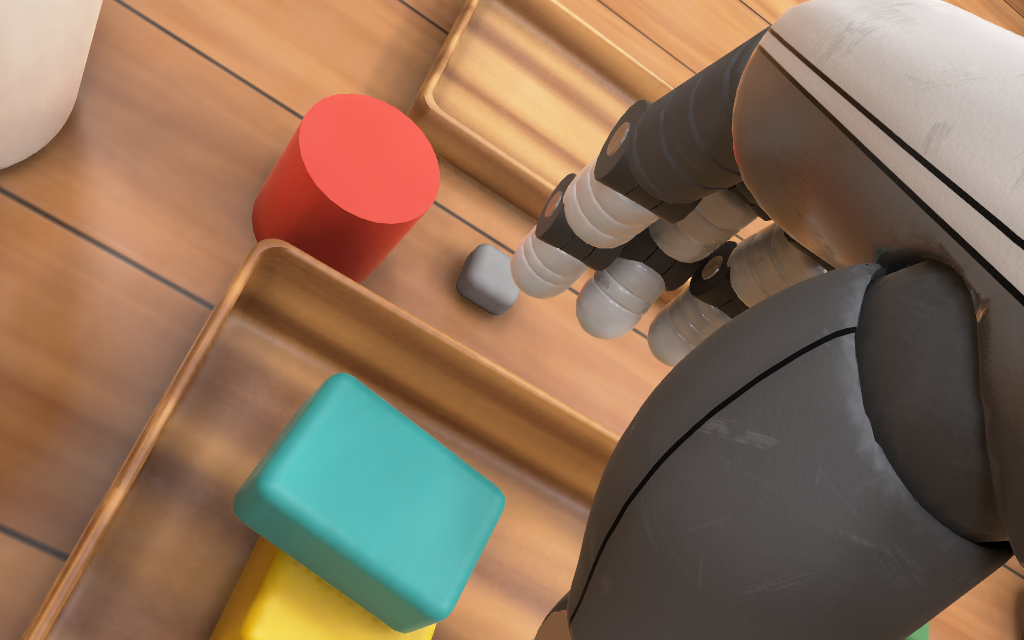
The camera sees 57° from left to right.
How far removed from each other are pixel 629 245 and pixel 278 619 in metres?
0.154

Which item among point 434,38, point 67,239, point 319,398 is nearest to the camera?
point 319,398

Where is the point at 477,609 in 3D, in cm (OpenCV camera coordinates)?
(-1.4, 11.6, 37.7)

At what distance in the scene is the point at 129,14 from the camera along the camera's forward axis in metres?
0.413

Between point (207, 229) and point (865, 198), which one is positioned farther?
point (207, 229)

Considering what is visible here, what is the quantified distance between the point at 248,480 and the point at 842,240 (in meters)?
0.209

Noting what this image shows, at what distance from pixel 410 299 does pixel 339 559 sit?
0.171m

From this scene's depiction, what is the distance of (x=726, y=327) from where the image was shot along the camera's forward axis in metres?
0.116

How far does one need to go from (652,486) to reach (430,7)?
1.478 ft

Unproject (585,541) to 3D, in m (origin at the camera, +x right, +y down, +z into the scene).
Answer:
(0.010, 0.030, 0.129)

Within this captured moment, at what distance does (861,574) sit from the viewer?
10.1cm

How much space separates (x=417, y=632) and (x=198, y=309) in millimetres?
156

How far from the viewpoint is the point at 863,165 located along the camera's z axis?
0.386ft

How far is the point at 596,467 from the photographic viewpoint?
39.7 centimetres

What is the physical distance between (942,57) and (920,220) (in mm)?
27

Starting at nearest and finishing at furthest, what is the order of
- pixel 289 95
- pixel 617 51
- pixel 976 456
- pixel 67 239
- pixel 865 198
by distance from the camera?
pixel 976 456
pixel 865 198
pixel 67 239
pixel 289 95
pixel 617 51

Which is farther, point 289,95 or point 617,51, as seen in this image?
point 617,51

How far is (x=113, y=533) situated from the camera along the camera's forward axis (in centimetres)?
31.9

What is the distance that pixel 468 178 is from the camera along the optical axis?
0.478 metres

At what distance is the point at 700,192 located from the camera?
0.209 meters

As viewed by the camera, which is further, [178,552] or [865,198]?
[178,552]

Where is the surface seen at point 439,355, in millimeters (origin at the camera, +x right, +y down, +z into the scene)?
(-28, 14, 362)

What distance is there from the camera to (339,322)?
36.2 centimetres
